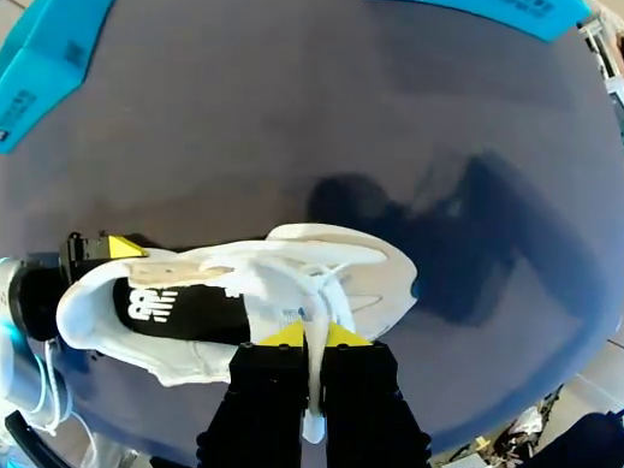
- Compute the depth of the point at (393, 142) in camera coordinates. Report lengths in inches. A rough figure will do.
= 8
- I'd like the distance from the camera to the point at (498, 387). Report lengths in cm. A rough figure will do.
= 23
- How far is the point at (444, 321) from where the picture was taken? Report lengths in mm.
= 226
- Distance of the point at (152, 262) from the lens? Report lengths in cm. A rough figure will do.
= 16
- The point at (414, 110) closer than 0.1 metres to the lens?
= No.
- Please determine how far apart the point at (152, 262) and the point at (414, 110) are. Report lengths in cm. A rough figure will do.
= 26
